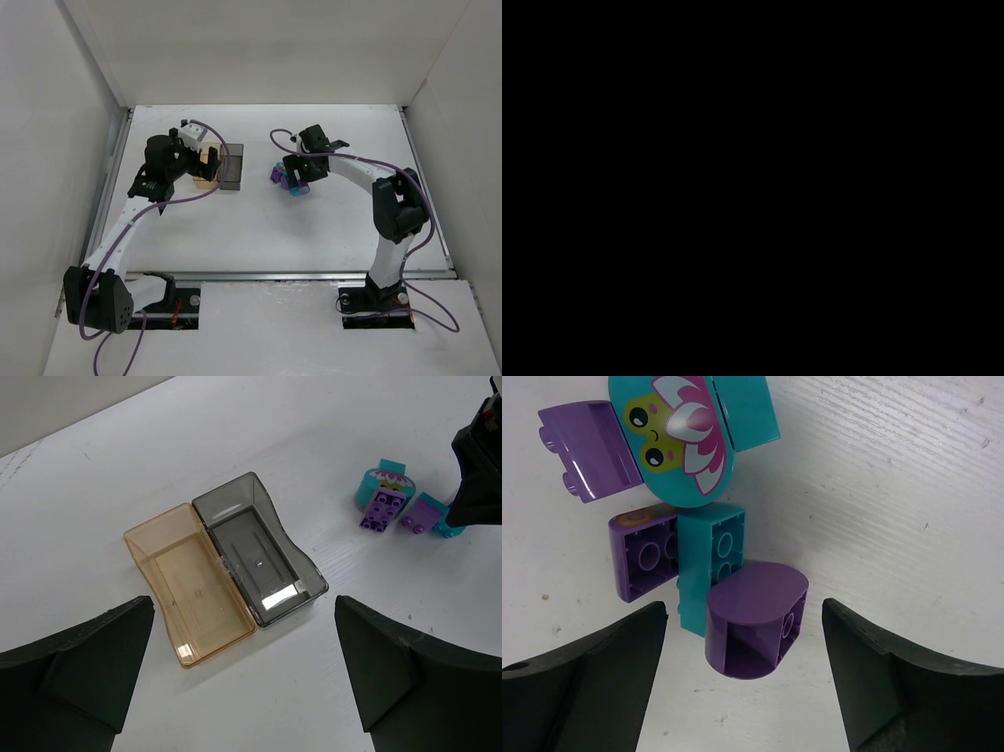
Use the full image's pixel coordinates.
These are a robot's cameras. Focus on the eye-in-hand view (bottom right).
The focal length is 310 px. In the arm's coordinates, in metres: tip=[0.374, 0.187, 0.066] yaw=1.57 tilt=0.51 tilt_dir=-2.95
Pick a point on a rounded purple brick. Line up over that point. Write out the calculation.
Rounded purple brick: pixel (754, 618)
Going straight down, the gripper lands at: (743, 606)
Offset right in the image ≈ 0.008 m
Offset up in the image ≈ 0.005 m (measured in the arm's xy plane; from this camera angle, the point appears below the landing spot)
Image right, in the arm's axes = (cos(yaw), sin(yaw)) = (cos(1.57), sin(1.57)) = (0.001, 1.000)
Image up, in the arm's axes = (-sin(yaw), cos(yaw)) = (-1.000, 0.001)
Move = offset right × image right + offset up × image up = 0.008 × (0.001, 1.000) + 0.005 × (-1.000, 0.001) = (-0.005, 0.008) m
New position = tip + move = (0.374, 0.187) + (-0.005, 0.008) = (0.369, 0.195) m
Distance to move = √((-0.005)² + 0.008²) = 0.009 m
Lined up before the move (within 0.02 m)? 0.009 < 0.02, so yes
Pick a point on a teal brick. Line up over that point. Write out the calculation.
Teal brick: pixel (708, 560)
Going straight down, the gripper lands at: (743, 606)
Offset right in the image ≈ -0.015 m
Offset up in the image ≈ 0.023 m
Image right, in the arm's axes = (cos(yaw), sin(yaw)) = (cos(1.57), sin(1.57)) = (0.001, 1.000)
Image up, in the arm's axes = (-sin(yaw), cos(yaw)) = (-1.000, 0.001)
Move = offset right × image right + offset up × image up = -0.015 × (0.001, 1.000) + 0.023 × (-1.000, 0.001) = (-0.023, -0.015) m
New position = tip + move = (0.374, 0.187) + (-0.023, -0.015) = (0.351, 0.172) m
Distance to move = √((-0.023)² + (-0.015)²) = 0.027 m
Lined up before the move (within 0.02 m)? 0.027 ≥ 0.02, so no
